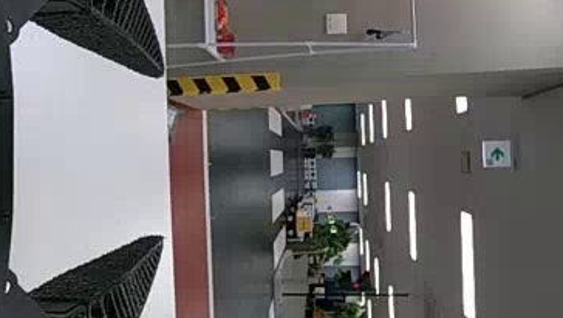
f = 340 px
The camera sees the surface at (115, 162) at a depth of 0.42 metres.
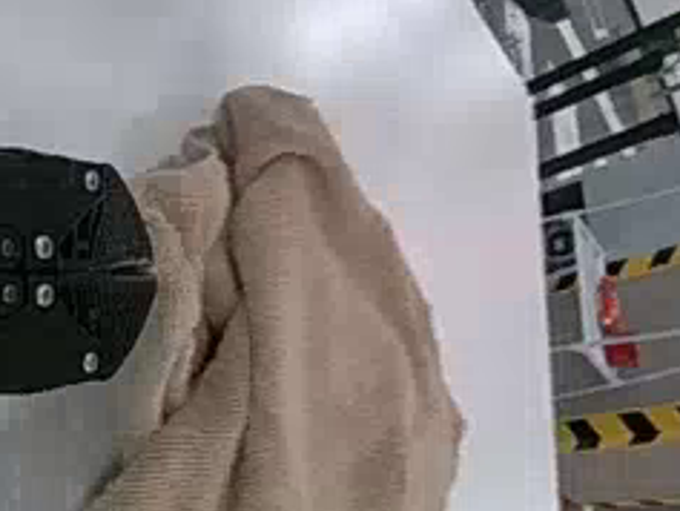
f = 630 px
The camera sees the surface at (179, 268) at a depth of 0.26 metres.
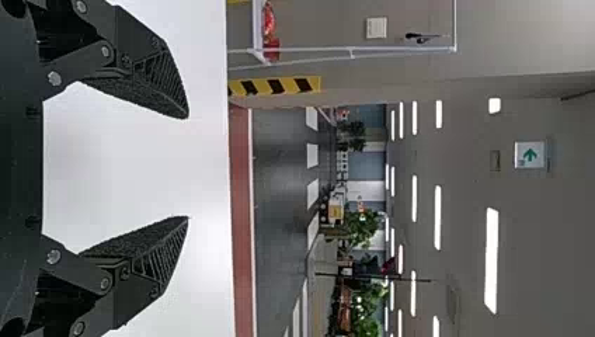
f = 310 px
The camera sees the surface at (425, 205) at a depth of 7.03 metres.
